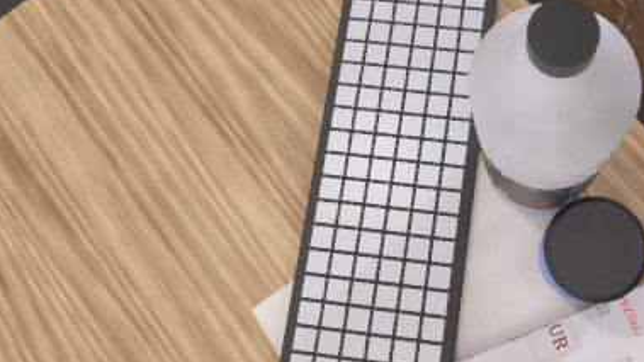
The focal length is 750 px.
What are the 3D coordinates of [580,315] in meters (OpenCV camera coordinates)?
(0.189, 0.100, 0.540)

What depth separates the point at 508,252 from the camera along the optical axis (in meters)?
0.580

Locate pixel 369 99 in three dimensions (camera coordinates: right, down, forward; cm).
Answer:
(3.9, -6.6, 60.8)

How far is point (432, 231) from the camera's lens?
22.98 inches

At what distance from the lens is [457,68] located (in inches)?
23.37

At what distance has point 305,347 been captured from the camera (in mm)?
593

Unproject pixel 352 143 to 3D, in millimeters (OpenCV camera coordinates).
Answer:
(25, -30, 607)

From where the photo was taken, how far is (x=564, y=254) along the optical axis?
1.487 ft

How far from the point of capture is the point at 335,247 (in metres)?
0.598

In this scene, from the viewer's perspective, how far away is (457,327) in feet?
1.897

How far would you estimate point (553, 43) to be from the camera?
286 mm

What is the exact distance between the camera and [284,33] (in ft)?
2.145
